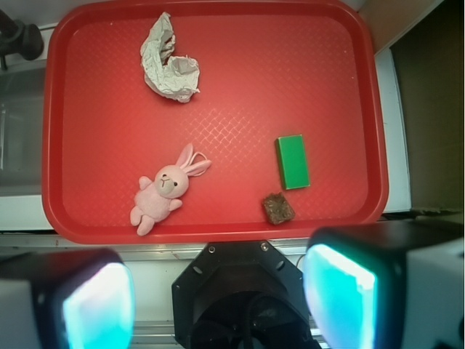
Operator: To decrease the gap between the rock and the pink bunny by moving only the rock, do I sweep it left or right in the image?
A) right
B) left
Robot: B
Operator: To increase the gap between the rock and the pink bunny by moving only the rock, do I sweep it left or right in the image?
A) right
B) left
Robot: A
